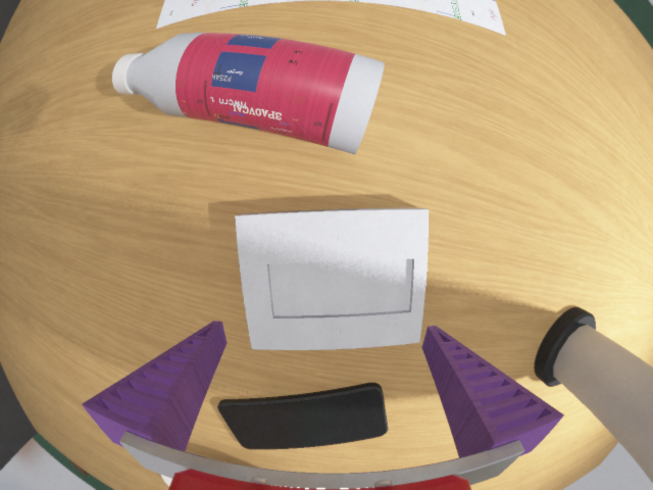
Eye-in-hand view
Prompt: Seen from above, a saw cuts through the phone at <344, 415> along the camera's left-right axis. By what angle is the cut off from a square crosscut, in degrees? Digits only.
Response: 79

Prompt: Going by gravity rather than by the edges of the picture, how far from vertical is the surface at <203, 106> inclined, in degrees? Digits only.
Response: 31

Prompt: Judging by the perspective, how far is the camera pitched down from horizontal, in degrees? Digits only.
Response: 79

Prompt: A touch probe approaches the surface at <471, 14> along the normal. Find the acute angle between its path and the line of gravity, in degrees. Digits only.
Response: 0

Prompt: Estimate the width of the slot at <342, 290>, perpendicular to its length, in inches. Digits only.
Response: 1.4

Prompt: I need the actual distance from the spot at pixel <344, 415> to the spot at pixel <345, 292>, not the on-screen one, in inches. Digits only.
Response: 4.6

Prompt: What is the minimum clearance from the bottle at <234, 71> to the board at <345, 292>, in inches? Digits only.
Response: 1.2

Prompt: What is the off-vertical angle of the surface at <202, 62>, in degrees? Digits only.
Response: 83

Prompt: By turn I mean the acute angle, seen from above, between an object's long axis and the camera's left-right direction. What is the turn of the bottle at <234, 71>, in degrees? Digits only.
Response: 16

